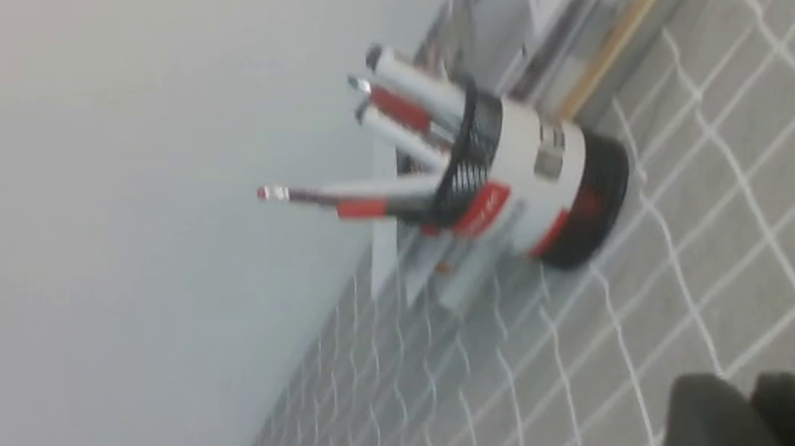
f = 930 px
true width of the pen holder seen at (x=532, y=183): 4 in
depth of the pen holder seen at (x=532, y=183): 20 in
